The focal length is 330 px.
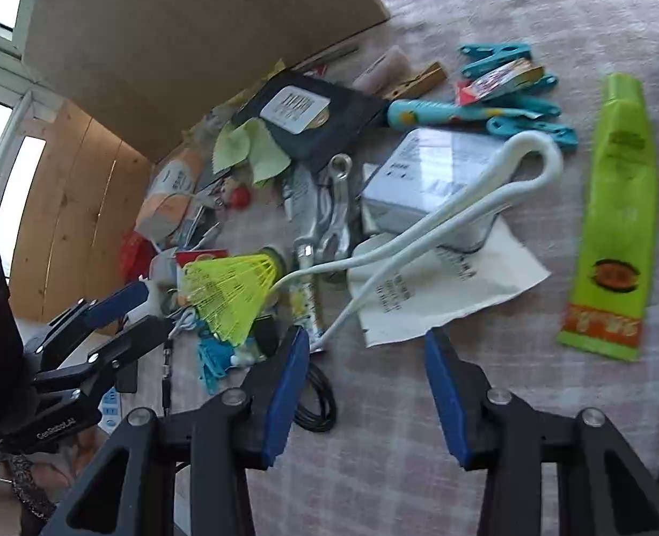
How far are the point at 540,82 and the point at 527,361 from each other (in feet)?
0.562

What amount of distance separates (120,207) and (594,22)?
2.471 feet

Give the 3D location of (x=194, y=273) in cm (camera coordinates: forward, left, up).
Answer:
(19.9, 8.6, -0.4)

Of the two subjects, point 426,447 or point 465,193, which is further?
point 426,447

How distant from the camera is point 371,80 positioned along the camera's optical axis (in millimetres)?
233

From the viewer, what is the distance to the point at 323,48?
1.016 ft

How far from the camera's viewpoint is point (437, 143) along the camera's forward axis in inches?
6.77

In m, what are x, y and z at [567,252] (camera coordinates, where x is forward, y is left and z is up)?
(0.141, -0.124, 0.006)

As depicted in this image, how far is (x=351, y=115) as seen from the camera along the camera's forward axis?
226 millimetres

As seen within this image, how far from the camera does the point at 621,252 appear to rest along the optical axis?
11.3 cm

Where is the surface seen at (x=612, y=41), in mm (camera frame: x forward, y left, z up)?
(122, -191, 156)

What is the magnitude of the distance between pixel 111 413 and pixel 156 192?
0.455 meters

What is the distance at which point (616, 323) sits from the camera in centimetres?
11.4

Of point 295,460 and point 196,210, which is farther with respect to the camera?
point 196,210

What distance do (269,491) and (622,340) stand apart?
28.6 centimetres

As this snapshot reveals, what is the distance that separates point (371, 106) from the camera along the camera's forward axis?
22.3 centimetres

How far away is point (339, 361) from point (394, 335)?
74mm

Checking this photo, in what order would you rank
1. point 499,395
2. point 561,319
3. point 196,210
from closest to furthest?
point 499,395 < point 561,319 < point 196,210

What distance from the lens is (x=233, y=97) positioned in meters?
0.398

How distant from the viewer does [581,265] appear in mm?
129

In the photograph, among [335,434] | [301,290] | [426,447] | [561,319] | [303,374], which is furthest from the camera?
[301,290]

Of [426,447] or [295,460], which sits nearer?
[426,447]

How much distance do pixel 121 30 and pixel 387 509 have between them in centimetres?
58.6
